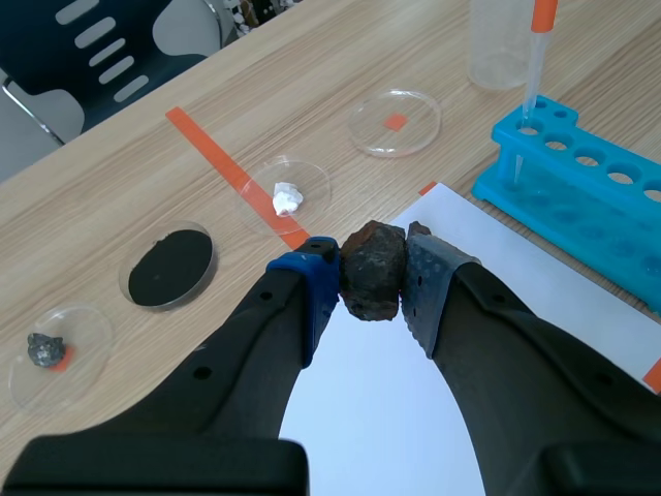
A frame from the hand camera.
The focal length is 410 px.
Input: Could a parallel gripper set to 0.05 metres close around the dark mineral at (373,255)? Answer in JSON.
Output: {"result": true}
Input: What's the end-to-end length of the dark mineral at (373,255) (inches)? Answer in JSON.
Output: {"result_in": 1.3}
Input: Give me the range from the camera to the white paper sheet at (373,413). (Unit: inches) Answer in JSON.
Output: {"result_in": 10.5}
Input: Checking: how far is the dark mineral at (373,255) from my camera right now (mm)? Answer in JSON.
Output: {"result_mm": 135}
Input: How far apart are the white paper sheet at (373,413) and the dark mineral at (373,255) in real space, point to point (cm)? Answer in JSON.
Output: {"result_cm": 16.8}
